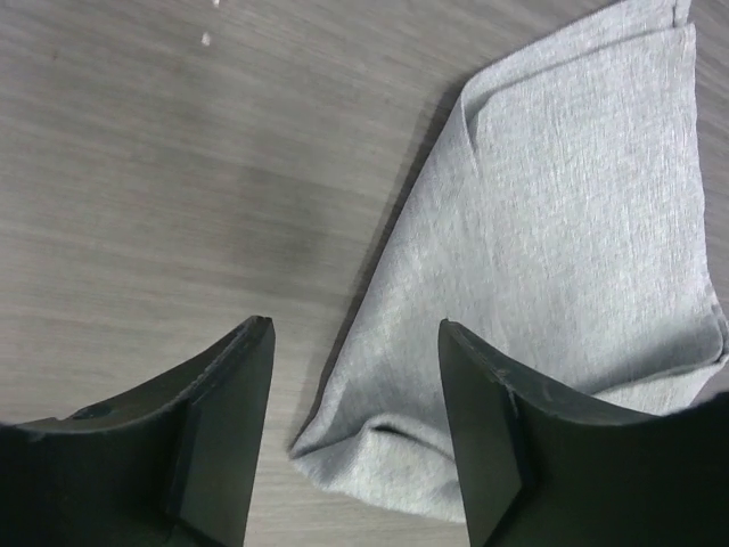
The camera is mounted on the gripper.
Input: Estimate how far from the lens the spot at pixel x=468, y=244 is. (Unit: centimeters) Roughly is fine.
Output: 22 cm
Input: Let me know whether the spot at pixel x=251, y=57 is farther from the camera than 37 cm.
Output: nope
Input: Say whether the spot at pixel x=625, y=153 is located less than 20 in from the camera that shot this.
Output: yep
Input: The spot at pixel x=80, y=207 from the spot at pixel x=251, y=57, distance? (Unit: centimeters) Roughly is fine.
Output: 8 cm
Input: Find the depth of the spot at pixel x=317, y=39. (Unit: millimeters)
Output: 176 mm
